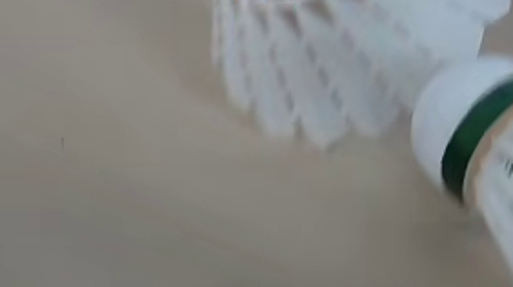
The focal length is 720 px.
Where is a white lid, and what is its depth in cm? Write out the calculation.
Location: (461, 86)
Edge pixels: (417, 158), (494, 57)
Size in the image = sqrt((494 - 417)^2 + (158 - 57)^2) = 127 px
True size: about 2.1 cm
Distance = focal length * true size / size in the image = 720 * 2.1 / 127 = 11.9 cm
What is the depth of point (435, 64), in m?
0.135
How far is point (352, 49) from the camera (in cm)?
13.7
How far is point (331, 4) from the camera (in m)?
0.136
